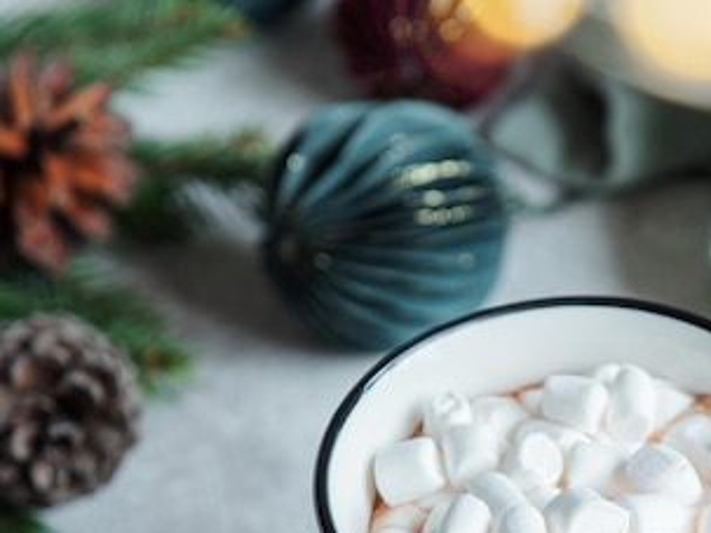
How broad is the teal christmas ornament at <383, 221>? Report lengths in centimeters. about 6.0 cm
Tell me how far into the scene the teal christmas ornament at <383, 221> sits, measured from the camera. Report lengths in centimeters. about 67.0 cm
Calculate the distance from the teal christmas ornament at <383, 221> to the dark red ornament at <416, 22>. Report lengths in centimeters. about 9.5 cm
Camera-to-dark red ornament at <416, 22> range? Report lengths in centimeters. about 74.2 cm
